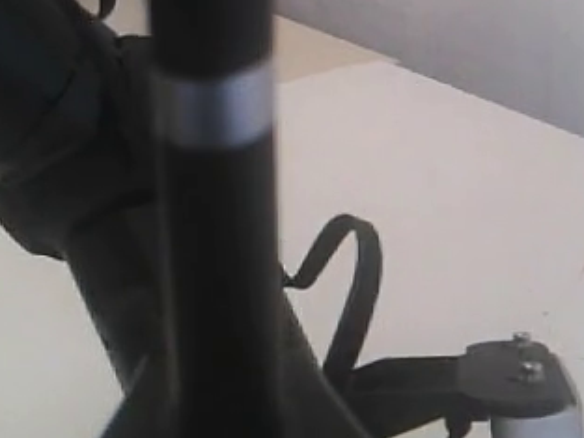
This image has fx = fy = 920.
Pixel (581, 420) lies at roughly 24.3 cm from the camera.
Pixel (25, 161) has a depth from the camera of 25.3 cm.
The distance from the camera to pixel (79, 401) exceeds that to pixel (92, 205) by 25.2 cm.
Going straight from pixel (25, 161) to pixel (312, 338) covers 32.2 cm.
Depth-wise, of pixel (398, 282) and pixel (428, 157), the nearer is pixel (398, 282).
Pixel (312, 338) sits 55.1 cm from the camera.
